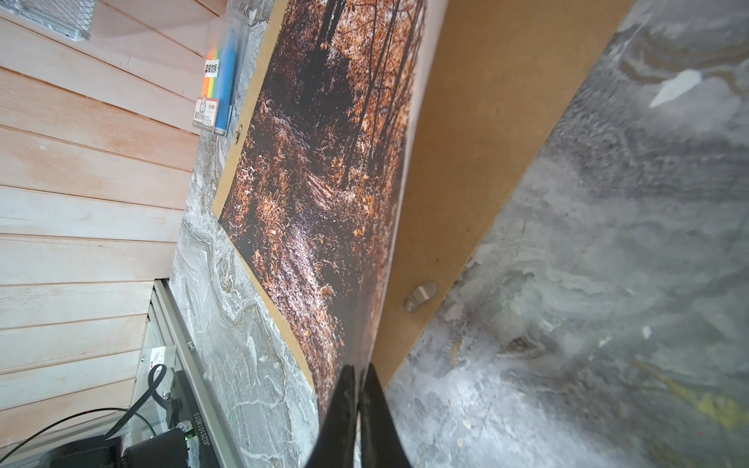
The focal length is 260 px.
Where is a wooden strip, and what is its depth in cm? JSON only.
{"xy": [128, 295], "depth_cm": 49.1}
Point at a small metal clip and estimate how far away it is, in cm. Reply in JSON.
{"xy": [425, 291], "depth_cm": 13.8}
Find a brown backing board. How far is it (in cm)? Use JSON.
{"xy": [519, 51], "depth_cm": 11.8}
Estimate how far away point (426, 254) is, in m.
0.140
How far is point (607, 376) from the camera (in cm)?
9.4
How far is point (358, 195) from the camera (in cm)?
15.6
